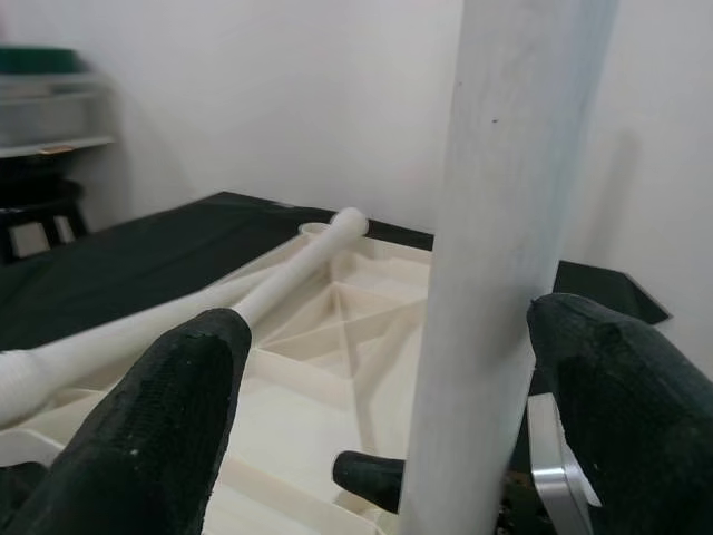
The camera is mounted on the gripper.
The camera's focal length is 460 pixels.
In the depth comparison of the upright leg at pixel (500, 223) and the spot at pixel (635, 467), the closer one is the spot at pixel (635, 467).
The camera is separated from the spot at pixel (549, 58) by 84 mm.
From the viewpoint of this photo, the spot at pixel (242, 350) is 94 mm away.
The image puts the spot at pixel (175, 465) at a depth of 64 mm.
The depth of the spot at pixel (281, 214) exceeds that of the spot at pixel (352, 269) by 198 mm.
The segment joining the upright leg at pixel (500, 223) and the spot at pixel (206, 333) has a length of 63 mm.
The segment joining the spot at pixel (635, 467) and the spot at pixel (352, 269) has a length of 564 mm.
